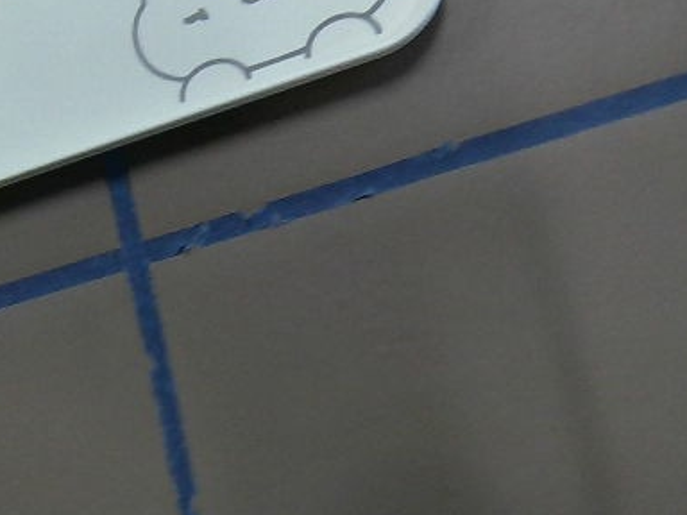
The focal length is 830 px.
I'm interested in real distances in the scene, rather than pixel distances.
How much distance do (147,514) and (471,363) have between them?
0.471 feet

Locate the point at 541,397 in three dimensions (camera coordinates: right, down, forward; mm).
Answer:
(73, 52, 307)

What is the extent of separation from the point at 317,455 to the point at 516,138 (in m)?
0.14

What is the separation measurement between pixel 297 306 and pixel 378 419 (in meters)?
0.05

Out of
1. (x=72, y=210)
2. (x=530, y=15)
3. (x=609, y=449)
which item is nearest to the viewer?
(x=609, y=449)

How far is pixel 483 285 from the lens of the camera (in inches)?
12.42

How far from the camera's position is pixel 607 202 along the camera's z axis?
1.020ft

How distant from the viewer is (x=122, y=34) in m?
0.35

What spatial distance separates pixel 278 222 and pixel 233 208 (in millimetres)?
20

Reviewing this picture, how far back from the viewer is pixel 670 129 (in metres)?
0.31

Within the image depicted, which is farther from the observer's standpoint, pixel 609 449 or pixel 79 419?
pixel 79 419

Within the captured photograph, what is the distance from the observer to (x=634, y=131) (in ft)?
1.02

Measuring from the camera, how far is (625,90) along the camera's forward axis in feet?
1.03

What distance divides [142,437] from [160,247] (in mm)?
78

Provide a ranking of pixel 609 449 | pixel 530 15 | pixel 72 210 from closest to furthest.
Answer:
pixel 609 449, pixel 530 15, pixel 72 210

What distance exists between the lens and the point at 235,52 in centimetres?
34.1

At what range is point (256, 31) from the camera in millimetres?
340

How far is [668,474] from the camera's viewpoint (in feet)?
0.97

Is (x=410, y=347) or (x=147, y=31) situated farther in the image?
(x=147, y=31)

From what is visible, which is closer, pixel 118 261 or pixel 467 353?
pixel 467 353

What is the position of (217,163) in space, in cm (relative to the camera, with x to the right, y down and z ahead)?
(-5.2, -3.9, 33.9)

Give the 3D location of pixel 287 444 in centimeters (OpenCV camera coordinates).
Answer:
(-2.2, 7.4, 32.2)

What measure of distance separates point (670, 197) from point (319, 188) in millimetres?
130
